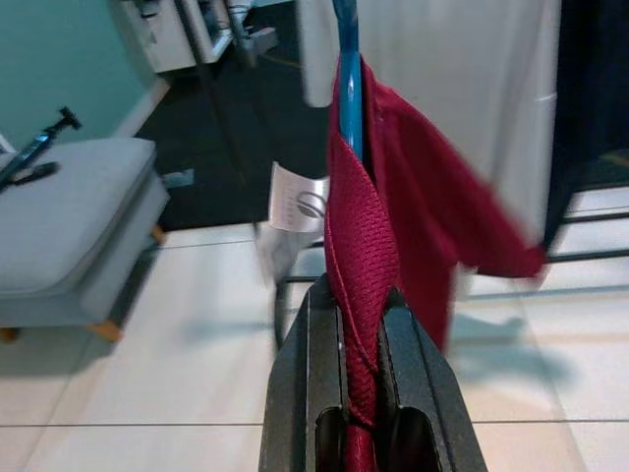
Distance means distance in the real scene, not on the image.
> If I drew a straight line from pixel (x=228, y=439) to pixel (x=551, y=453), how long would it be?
About 23.6 inches.
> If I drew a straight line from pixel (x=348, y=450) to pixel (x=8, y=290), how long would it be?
About 38.4 inches.
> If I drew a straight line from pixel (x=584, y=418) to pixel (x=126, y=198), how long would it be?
About 43.2 inches.
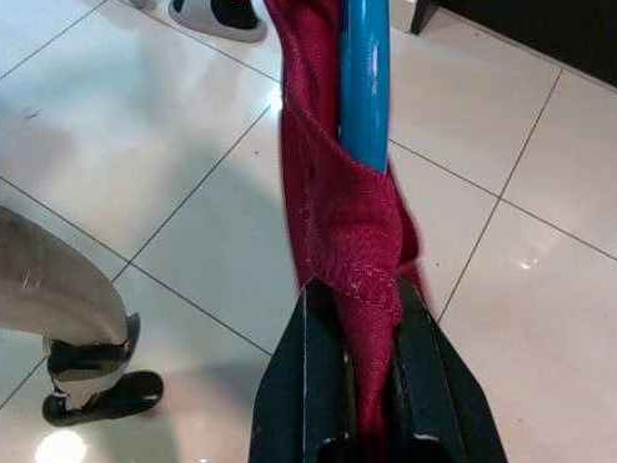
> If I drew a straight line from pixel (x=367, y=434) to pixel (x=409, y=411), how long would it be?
About 0.3 inches.
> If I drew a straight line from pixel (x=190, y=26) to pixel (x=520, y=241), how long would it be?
About 35.8 inches.
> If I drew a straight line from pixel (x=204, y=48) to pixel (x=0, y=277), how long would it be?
About 36.9 inches.
